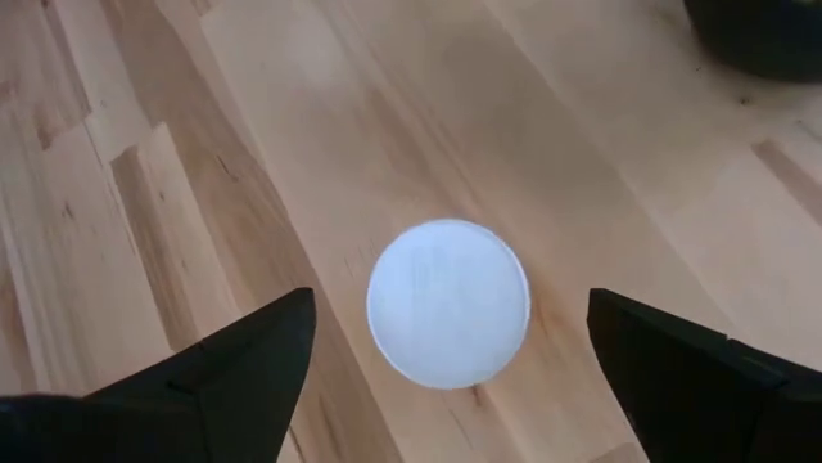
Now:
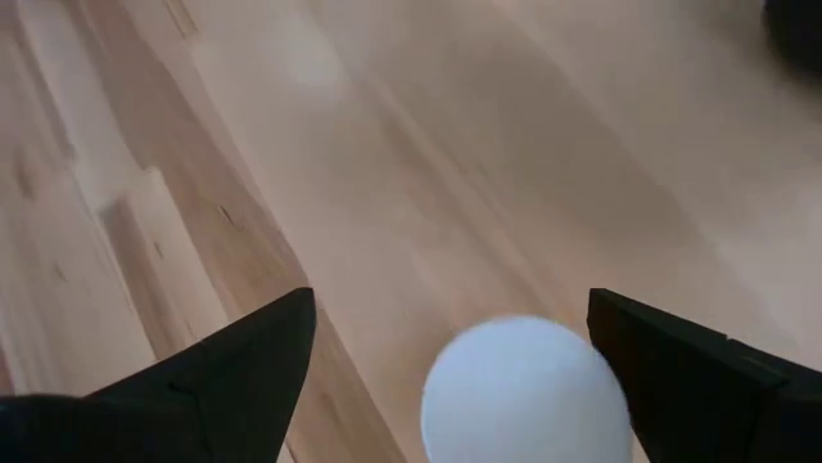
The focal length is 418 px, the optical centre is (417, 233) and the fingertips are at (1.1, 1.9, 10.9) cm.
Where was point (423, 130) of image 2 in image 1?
[402, 98]
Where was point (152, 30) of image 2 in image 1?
[168, 0]
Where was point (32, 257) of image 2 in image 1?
[46, 199]
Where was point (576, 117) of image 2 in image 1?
[531, 91]
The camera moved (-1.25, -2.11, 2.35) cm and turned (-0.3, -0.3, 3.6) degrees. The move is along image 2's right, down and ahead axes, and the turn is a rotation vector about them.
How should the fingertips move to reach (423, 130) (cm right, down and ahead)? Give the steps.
Match in image 1: (402, 98)
Lens distortion: small
With the camera's turn undone = (402, 98) rotated by (0.3, 0.3, -3.6) degrees = (396, 97)
Shift in y = 97 − 130 = -33 px
Pixels from centre = 97 − 233 = -136 px
Depth = (focal length × move down − pixels from centre × move ahead) / shift = (418 × (-2.11) − (-136) × 2.35) / (-33) = (-881.98 − (-319.6)) / (-33) = -562.38 / (-33) = 17.0 cm
Right of the camera = (x − centre x) × depth / focal length = (423 − 417) × 17.0 / 418 = 0.2 cm
Down from the camera = (y − centre y) × depth / focal length = (130 − 233) × 17.0 / 418 = -4.2 cm
From the fingertips = (right, down, depth) − fingertips = (0.2, -4.2, 17.0) − (1.1, 1.9, 10.9) = (-0.9, -6.1, 6.1) cm
Between the fingers? no
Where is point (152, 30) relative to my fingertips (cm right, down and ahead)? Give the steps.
Match in image 1: (168, 0)
Lens distortion: small
With the camera's turn undone = (168, 0) rotated by (0.3, 0.3, -3.6) degrees = (156, 14)
Shift in y = 14 − 30 = -16 px
Pixels from centre = 14 − 233 = -219 px
Depth = (focal length × move down − pixels from centre × move ahead) / shift = (418 × (-2.11) − (-219) × 2.35) / (-16) = (-881.98 − (-514.65)) / (-16) = -367.33 / (-16) = 23.0 cm
Right of the camera ≈ -14.9 cm
Down from the camera ≈ -11.3 cm
From the fingertips = (right, down, depth) − fingertips = (-14.9, -11.3, 23.0) − (1.1, 1.9, 10.9) = (-16.0, -13.2, 12.1) cm
Between the fingers? no
